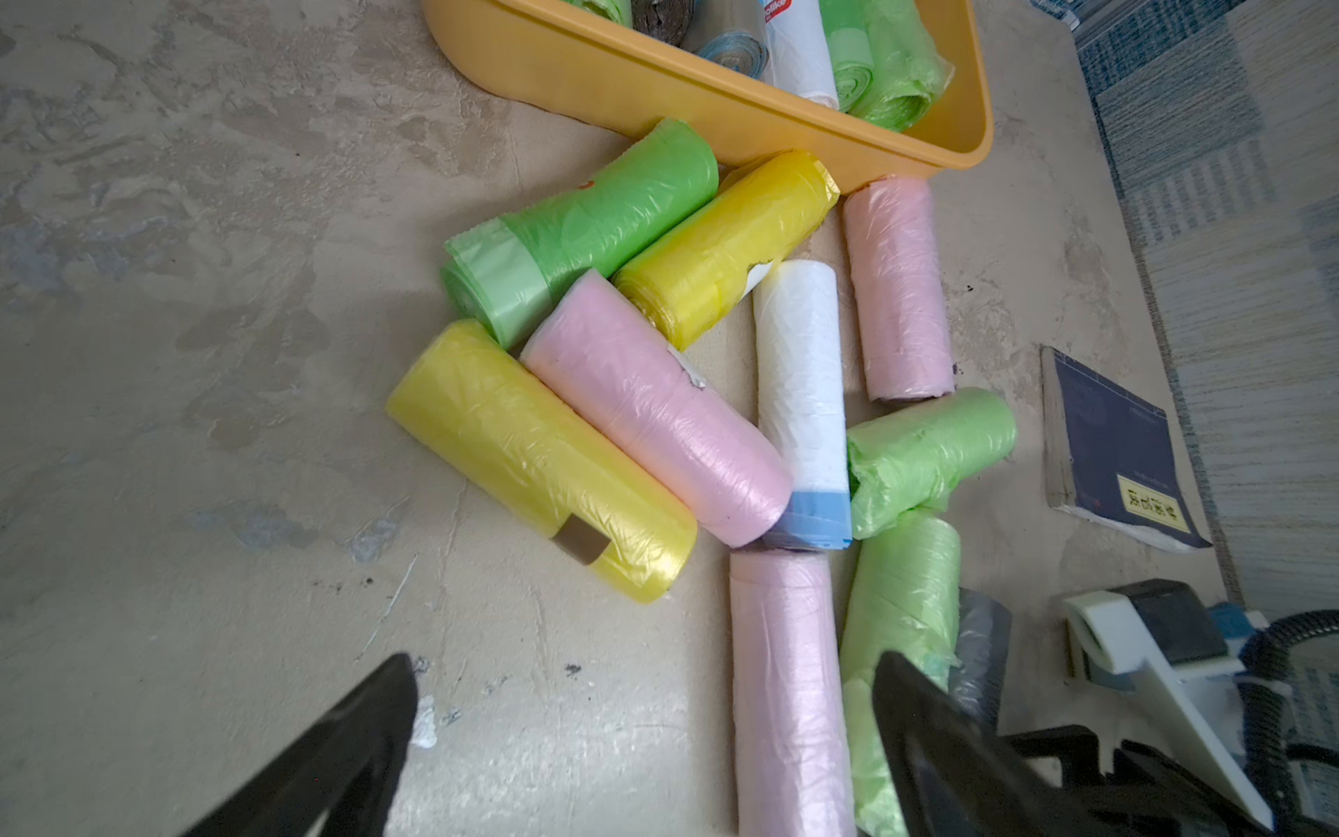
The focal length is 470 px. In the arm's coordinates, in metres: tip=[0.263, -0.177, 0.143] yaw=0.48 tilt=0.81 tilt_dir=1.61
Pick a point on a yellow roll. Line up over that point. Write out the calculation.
Yellow roll: at (542, 463)
Where the gripper would land: (532, 597)
Error right in the image: about -0.007 m (measured in the arm's xy plane; from this camera angle, the point appears right of the landing spot)
Error up in the image: about 0.050 m
Image right, in the arm's axes = (cos(yaw), sin(yaw)) = (cos(0.48), sin(0.48)) = (0.887, 0.462)
Image up, in the arm's axes = (-sin(yaw), cos(yaw)) = (-0.462, 0.887)
Move = error right * image right + error up * image up = -0.007 * (0.887, 0.462) + 0.050 * (-0.462, 0.887) = (-0.029, 0.041) m
Target = tip + move = (0.263, -0.177) + (-0.029, 0.041) = (0.234, -0.136) m
Distance to move = sqrt((-0.029)^2 + 0.041^2) = 0.050 m
Lined up to begin with (within 0.02 m)? 0.050 >= 0.02, so no
